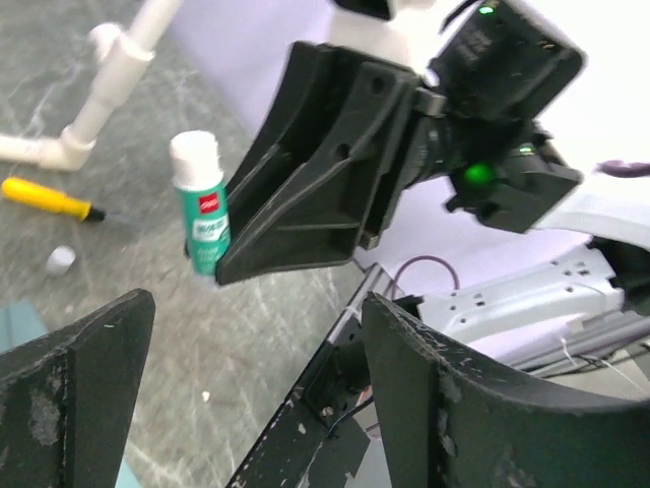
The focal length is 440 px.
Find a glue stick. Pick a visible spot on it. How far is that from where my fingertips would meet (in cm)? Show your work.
Where the fingertips would meet: pixel (256, 298), depth ≈ 14.9 cm
Glue stick: pixel (198, 175), depth ≈ 16.8 cm
Forward = object depth − fingertip depth = 16.8 − 14.9 = 1.9 cm
Right of the fingertips ≈ -2.3 cm
Down from the fingertips ≈ -4.5 cm
Distance = √(forward² + right² + down²) = √(1.9² + (-2.3)² + (-4.5)²) = 5.4 cm
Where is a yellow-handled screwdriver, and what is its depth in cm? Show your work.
Pixel: (40, 197)
Edges: (1, 185), (131, 224)
Size in the image = √((131 − 1)² + (224 − 185)²) = 136 px
Physical size ≈ 13.6 cm
Distance from the camera = focal length × physical size ÷ size in the image = 440 × 13.6 ÷ 136 = 44.0 cm
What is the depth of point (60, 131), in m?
0.515
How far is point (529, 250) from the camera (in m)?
0.717
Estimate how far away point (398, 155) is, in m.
0.220
